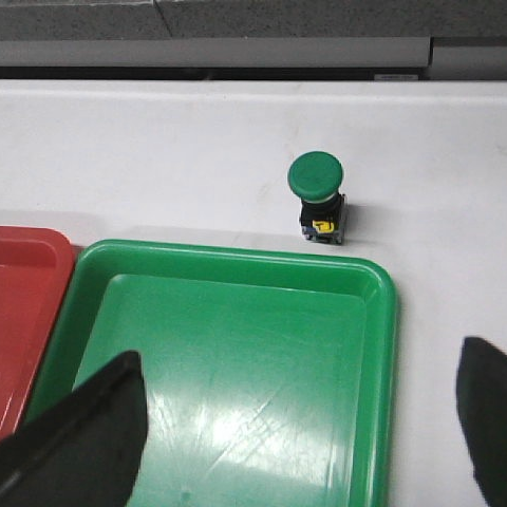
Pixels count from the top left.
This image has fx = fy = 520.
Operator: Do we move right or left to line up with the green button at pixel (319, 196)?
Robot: right
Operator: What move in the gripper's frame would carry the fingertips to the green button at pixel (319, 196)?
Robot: 1.1 cm right, 2.3 cm down and 23.6 cm forward
